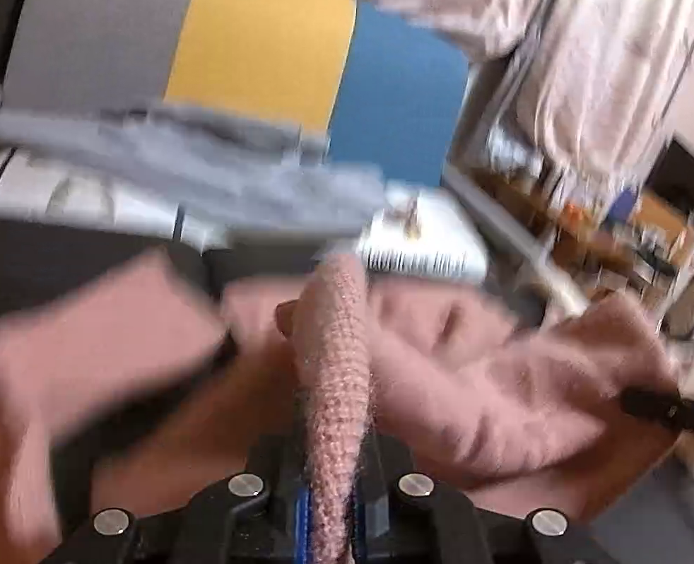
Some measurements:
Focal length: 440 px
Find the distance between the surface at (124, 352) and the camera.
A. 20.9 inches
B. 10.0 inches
B. 10.0 inches
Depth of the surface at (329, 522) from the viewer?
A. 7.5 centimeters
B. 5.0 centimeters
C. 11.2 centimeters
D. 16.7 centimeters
A. 7.5 centimeters
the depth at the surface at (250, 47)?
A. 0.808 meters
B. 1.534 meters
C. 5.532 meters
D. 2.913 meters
A. 0.808 meters
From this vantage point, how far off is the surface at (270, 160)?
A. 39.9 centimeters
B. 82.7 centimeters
B. 82.7 centimeters
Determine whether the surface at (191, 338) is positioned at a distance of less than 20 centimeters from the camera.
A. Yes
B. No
B. No
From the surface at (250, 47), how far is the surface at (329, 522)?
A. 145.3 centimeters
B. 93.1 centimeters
B. 93.1 centimeters
